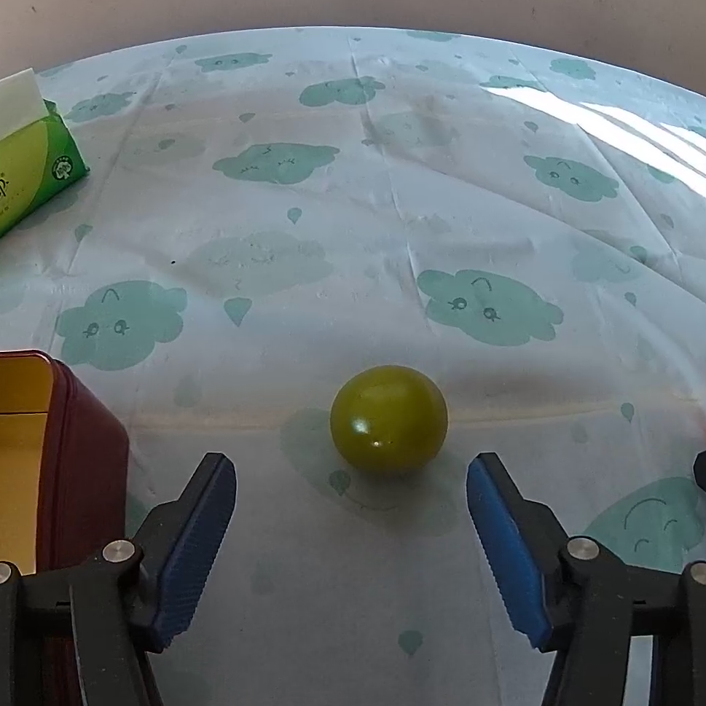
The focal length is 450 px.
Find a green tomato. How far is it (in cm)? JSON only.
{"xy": [390, 417], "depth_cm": 12.8}
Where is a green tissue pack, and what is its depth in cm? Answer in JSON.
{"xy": [6, 167], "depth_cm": 18.4}
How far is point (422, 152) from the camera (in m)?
0.251
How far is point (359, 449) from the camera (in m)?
0.130
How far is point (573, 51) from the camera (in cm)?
56.5
